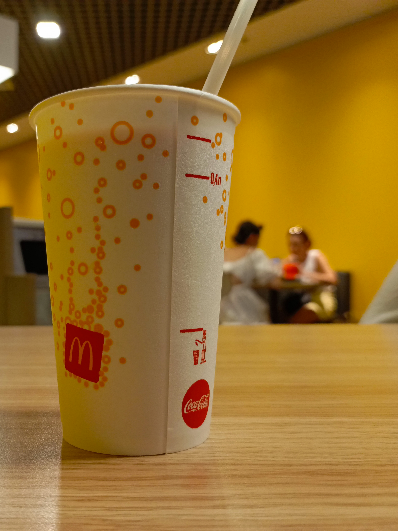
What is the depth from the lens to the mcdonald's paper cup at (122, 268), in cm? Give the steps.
Edge pixels: (139, 83), (139, 454)
Physical size across the line of sight ≈ 16.0 cm
Size in the image = 454 - 83 = 371 px
Focal length ≈ 490 px
Depth = focal length × physical size / size in the image = 490 × 16.0 / 371 = 21.1 cm
